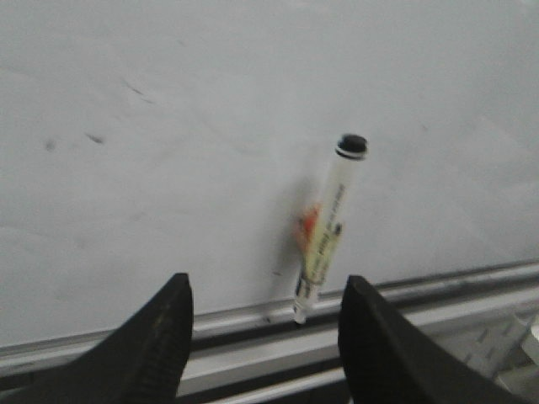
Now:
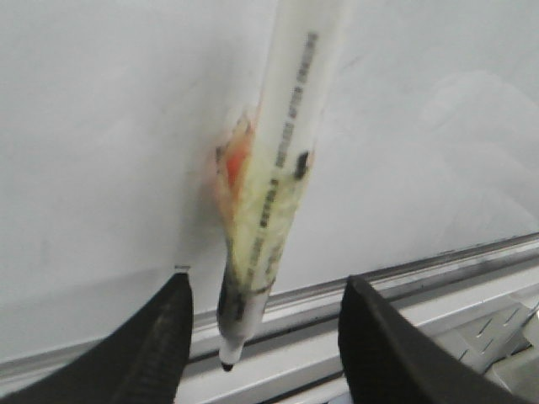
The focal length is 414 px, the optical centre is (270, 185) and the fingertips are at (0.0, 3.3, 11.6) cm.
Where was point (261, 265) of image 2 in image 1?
[318, 270]
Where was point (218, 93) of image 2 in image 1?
[302, 198]
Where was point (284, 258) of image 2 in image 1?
[329, 269]
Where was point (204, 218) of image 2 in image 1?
[290, 249]
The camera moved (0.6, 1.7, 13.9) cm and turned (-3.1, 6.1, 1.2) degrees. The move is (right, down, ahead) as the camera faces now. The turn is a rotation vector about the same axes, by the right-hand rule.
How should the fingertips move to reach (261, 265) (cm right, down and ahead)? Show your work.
Match in image 1: (318, 270)
Lens distortion: small, but the point shifts too little to triangulate reliably
Depth by eye ≈ 10.1 cm
Right of the camera = (x - centre x) · depth / focal length = (261 - 270) · 10.1 / 414 = -0.2 cm
Down from the camera = (y - centre y) · depth / focal length = (265 - 185) · 10.1 / 414 = 2.0 cm
Offset = (right, down, depth) - fingertips = (-0.2, 2.0, 10.1) - (0.0, 3.3, 11.6) = (-0.2, -1.3, -1.5) cm
Would closing now pinch that exact spot? maybe
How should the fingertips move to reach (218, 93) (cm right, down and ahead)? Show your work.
Match in image 1: (302, 198)
Lens distortion: small
Corrected for the turn = (302, 198) rotated by (3.1, -6.1, -1.2) degrees = (258, 175)
Parallax in y = 175 - 93 = 82 px
Pixels from centre = 175 - 185 = -10 px
Depth = (focal length · move down - pixels from centre · move ahead) / parallax = (414 · 1.7 - (-10) · 13.9) / 82 = (703.8 - (-139)) / 82 = 842.8 / 82 = 10.3 cm
Right of the camera = (x - centre x) · depth / focal length = (218 - 270) · 10.3 / 414 = -1.3 cm
Down from the camera = (y - centre y) · depth / focal length = (93 - 185) · 10.3 / 414 = -2.3 cm
Offset = (right, down, depth) - fingertips = (-1.3, -2.3, 10.3) - (0.0, 3.3, 11.6) = (-1.3, -5.6, -1.3) cm
Would closing now pinch that exact spot? no
